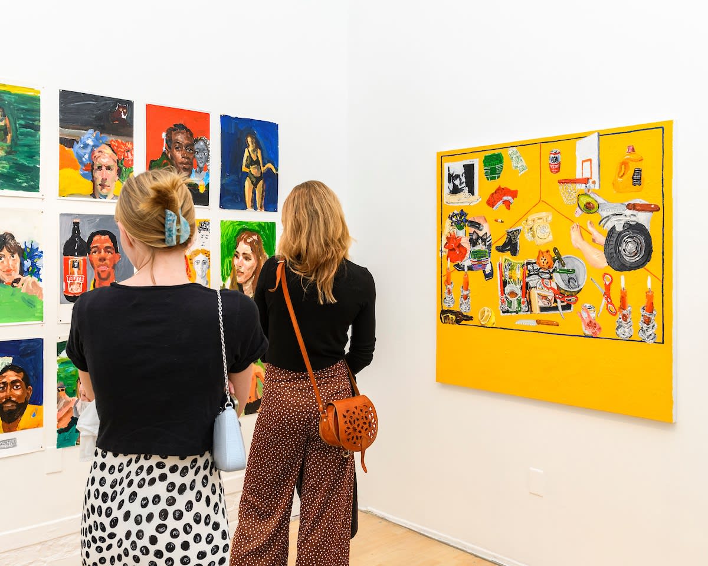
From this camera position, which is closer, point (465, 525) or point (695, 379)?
point (695, 379)

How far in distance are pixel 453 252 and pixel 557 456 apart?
1065 millimetres

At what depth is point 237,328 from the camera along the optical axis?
1.52 meters

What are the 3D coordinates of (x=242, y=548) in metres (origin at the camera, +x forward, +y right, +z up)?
(2.57, -0.43, -1.03)

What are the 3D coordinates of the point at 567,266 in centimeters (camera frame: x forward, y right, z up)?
(284, 92, 7)

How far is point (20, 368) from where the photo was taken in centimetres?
272

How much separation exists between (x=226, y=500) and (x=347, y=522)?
3.37 feet

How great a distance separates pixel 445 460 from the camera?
133 inches

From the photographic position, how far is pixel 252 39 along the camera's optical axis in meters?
3.48

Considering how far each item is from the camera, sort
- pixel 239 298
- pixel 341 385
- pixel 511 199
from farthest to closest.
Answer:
pixel 511 199, pixel 341 385, pixel 239 298

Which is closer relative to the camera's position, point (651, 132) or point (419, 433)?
point (651, 132)

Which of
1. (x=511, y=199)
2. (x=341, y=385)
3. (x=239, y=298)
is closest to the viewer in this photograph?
(x=239, y=298)

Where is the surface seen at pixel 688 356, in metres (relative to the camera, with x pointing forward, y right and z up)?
(2.53, 1.28, -0.28)

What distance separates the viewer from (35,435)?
278cm

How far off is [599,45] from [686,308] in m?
1.14

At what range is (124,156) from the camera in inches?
118

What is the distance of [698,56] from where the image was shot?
2484mm

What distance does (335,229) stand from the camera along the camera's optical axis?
2371mm

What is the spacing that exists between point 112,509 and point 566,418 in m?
2.03

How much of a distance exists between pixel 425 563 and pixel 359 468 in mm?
850

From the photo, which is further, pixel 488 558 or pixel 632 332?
pixel 488 558

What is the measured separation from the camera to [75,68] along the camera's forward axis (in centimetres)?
286

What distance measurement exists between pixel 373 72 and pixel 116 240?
171cm
